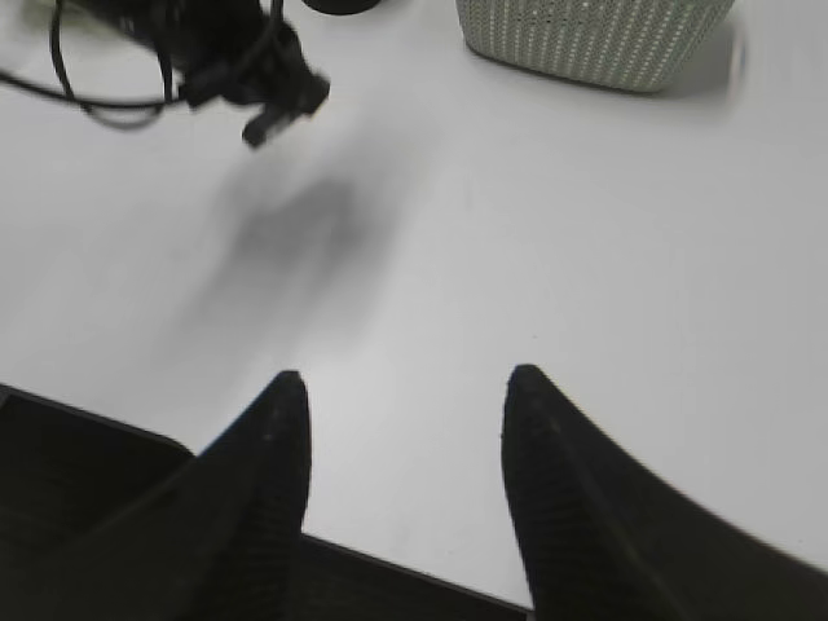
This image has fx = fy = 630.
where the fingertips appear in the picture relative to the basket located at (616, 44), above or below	Below.
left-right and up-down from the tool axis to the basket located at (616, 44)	14.4 cm right, 4.4 cm up.
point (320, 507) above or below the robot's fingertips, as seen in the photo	Below.
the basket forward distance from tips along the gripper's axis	35.2 cm.
